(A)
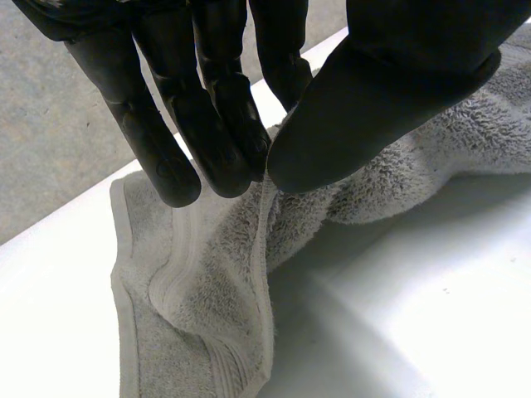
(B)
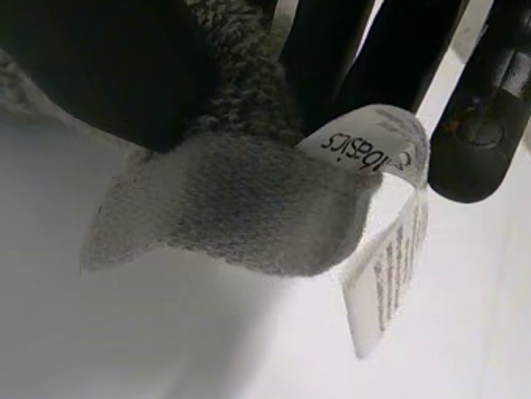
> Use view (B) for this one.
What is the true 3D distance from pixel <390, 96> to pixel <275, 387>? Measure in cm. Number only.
11.5
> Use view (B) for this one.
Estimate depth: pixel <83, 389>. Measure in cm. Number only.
16.1
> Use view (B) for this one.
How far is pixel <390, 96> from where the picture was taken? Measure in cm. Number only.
13.5
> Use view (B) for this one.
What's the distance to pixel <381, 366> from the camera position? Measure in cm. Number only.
25.8
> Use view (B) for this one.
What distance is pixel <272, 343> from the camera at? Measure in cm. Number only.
21.6
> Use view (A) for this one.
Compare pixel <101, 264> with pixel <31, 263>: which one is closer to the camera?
pixel <101, 264>
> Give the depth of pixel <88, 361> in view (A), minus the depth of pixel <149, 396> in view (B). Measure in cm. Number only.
8.6
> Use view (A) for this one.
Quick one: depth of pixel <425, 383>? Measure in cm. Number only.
15.1
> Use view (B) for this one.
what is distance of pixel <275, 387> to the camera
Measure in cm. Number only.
20.8
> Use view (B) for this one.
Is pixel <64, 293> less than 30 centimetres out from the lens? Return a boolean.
True
